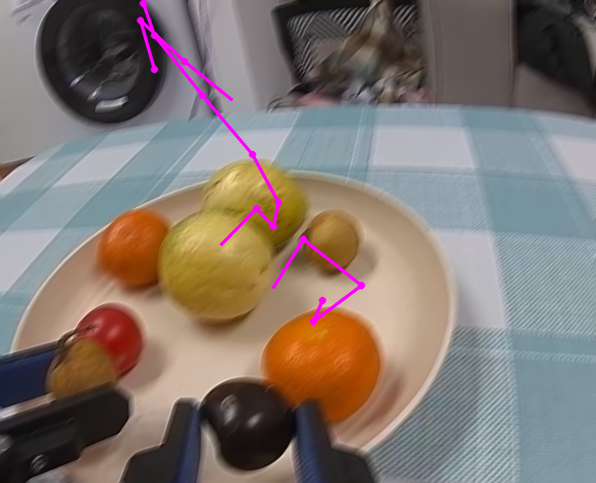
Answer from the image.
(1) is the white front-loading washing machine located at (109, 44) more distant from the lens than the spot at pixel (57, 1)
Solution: Yes
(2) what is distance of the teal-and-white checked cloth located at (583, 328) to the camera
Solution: 178 millimeters
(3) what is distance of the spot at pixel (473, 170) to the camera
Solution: 305 millimeters
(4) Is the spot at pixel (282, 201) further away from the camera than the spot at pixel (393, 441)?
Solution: Yes
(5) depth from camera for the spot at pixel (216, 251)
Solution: 187 millimeters
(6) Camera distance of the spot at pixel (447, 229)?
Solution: 252 millimeters
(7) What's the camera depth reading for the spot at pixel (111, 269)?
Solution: 226 millimeters
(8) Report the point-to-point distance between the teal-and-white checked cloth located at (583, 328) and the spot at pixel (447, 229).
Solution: 99 millimeters
